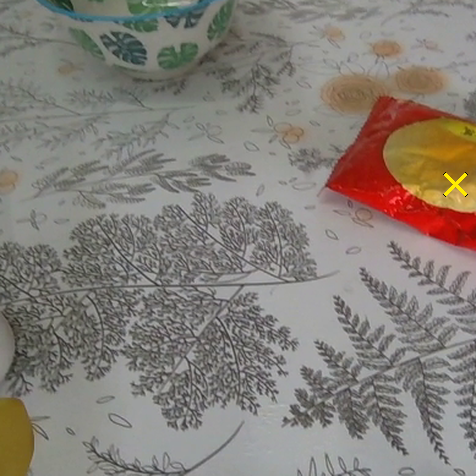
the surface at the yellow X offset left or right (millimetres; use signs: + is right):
+82
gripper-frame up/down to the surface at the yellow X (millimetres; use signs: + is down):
-7
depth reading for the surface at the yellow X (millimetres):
203
